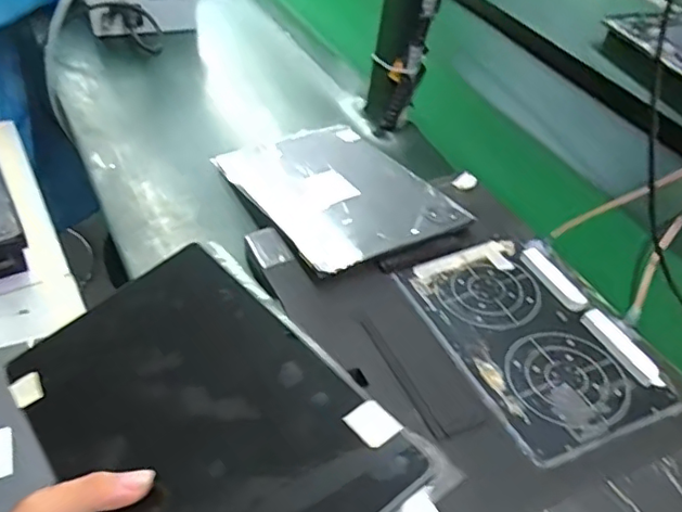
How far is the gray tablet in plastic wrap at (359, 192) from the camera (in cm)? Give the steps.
Endpoints: (212, 160), (474, 220)
Physical span ≈ 28.8 cm
Apparent span = √((474 − 212)² + (220 − 160)²) = 269 px
Focal length ≈ 610 px
Distance from the camera = focal length × physical span / apparent span = 610 × 28.8 / 269 = 65.3 cm
